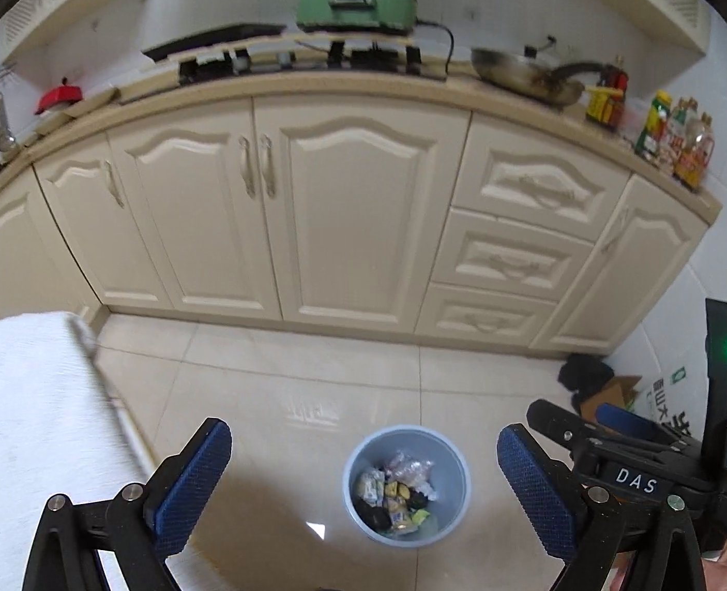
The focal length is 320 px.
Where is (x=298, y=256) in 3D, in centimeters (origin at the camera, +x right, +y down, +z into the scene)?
(-15.0, -9.0, 75.3)

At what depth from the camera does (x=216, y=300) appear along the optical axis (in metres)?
0.891

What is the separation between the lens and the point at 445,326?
2.872 feet

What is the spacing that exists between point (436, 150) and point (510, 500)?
86.6 centimetres

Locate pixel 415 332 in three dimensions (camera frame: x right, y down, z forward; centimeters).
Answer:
(14.6, 10.2, 91.0)

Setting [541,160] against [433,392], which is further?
[433,392]

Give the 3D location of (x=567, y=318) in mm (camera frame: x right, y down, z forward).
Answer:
(561, 46, 788)

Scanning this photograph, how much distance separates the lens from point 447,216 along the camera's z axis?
25.02 inches

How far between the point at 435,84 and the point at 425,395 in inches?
31.55

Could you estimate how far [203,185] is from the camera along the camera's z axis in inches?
24.39

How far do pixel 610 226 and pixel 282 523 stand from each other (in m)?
1.037

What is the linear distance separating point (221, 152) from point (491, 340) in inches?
32.87

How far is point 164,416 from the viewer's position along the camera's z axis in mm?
817

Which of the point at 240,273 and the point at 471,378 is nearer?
the point at 240,273

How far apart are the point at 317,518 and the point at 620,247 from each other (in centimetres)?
98.2

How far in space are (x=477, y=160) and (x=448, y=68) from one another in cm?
35.9

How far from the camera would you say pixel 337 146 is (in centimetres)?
55.4

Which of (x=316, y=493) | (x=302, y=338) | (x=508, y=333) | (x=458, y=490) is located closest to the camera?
(x=458, y=490)

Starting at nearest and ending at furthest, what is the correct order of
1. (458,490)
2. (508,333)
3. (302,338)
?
(458,490) → (508,333) → (302,338)

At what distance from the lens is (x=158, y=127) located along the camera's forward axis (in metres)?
0.514

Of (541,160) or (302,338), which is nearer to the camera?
(541,160)

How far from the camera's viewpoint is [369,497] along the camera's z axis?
619mm

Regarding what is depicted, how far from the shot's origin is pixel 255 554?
583 millimetres
